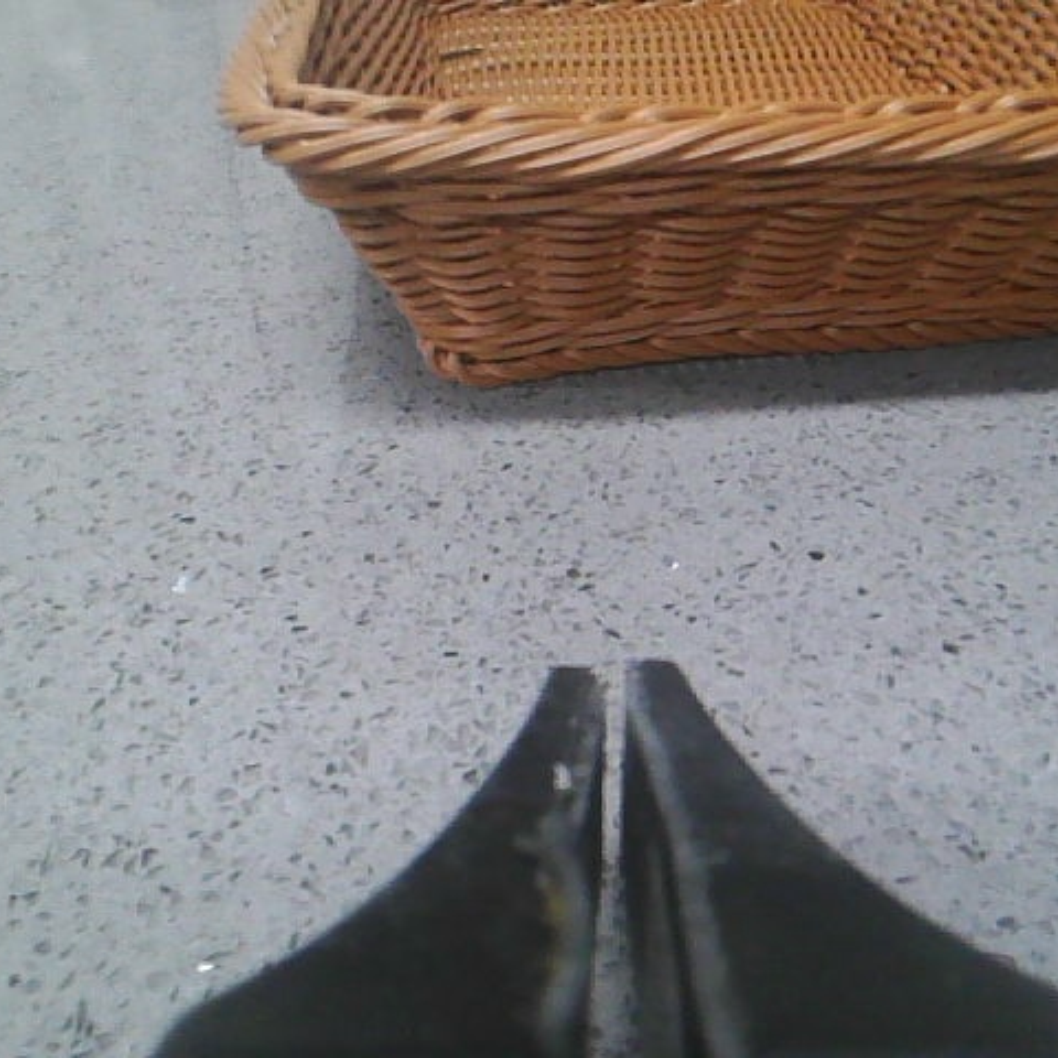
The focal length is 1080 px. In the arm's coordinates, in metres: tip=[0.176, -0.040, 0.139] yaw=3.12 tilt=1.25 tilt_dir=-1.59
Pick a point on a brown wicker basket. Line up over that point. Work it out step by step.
Brown wicker basket: at (580, 186)
Going straight down, the gripper lands at: (591, 964)
Gap right in the image ≈ -0.006 m
Gap up in the image ≈ 0.115 m
Image right, in the arm's axes = (cos(yaw), sin(yaw)) = (cos(3.12), sin(3.12)) = (-1.000, 0.022)
Image up, in the arm's axes = (-sin(yaw), cos(yaw)) = (-0.022, -1.000)
Move = gap right * image right + gap up * image up = -0.006 * (-1.000, 0.022) + 0.115 * (-0.022, -1.000) = (0.003, -0.115) m
New position = tip + move = (0.176, -0.040) + (0.003, -0.115) = (0.179, -0.155) m
Distance to move = sqrt(0.003^2 + (-0.115)^2) = 0.115 m
Lined up before moving (within 0.02 m)? 0.115 >= 0.02, so no
